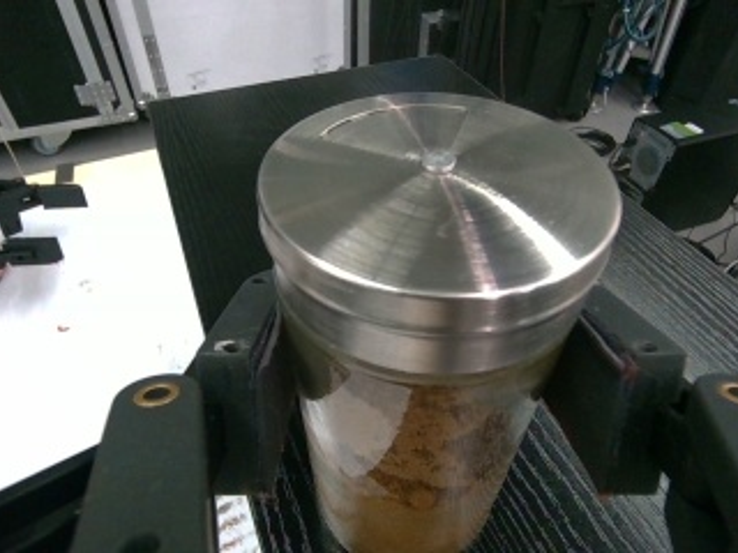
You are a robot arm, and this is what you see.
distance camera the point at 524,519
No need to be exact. 13 centimeters
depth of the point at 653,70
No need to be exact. 206 centimeters
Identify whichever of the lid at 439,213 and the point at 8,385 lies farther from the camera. the point at 8,385
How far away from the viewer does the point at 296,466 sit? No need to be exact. 14 centimeters
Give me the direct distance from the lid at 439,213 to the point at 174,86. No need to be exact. 208 centimeters
